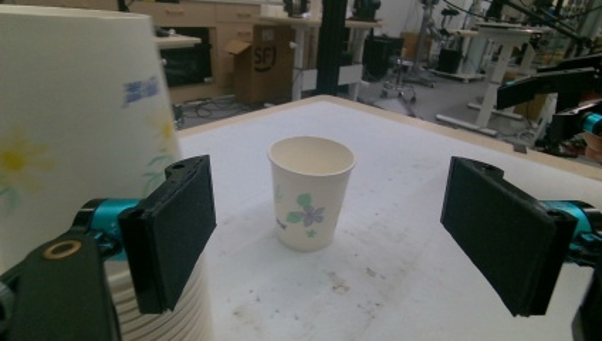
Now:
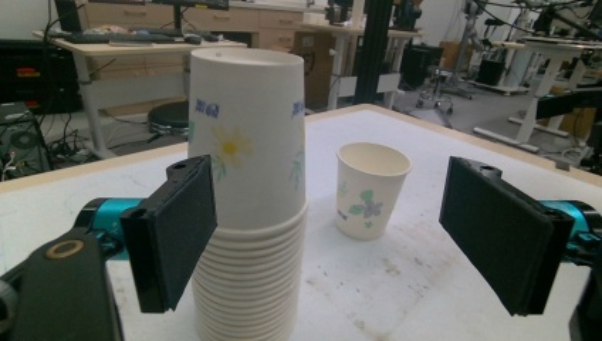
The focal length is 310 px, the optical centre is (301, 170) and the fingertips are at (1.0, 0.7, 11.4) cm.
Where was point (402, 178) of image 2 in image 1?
[346, 176]
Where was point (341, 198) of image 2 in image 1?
[277, 204]
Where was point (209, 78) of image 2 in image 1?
out of view
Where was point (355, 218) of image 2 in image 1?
[295, 226]
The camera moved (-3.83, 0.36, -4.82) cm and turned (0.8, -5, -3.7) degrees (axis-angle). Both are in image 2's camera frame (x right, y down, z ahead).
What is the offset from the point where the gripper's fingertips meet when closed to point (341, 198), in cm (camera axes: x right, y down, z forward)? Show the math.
In image 1: (277, 204)
Lens distortion: small
Corrected for the turn = (277, 204) rotated by (-0.8, 5, 3.7) degrees = (302, 208)
Disparity in x = 302 - 341 = -39 px
Pixels from centre = 302 - 301 = 1 px
Depth = (focal length × move right - pixels from centre × move ahead) / disparity = (310 × (-3.83) - 1 × (-4.82)) / (-39) = (-1187.3 - (-4.82)) / (-39) = -1182.48 / (-39) = 30.3 cm
Right of the camera = (x - centre x) × depth / focal length = (341 - 301) × 30.3 / 310 = 3.9 cm
Down from the camera = (y - centre y) × depth / focal length = (198 - 170) × 30.3 / 310 = 2.7 cm
From the fingertips = (right, down, depth) - fingertips = (3.9, 2.7, 30.3) - (1.0, 0.7, 11.4) = (2.9, 2.0, 18.9) cm
Would the fingertips close on that exact spot? no
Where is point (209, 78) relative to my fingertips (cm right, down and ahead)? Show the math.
In image 1: out of view, so can't triangulate
Estimated depth ≈ 12.9 cm
Right of the camera = (x - centre x) × depth / focal length = (209 - 301) × 12.9 / 310 = -3.8 cm
Down from the camera = (y - centre y) × depth / focal length = (78 - 170) × 12.9 / 310 = -3.8 cm
From the fingertips = (right, down, depth) - fingertips = (-3.8, -3.8, 12.9) - (1.0, 0.7, 11.4) = (-4.8, -4.5, 1.5) cm
Would the fingertips close on that exact spot? no
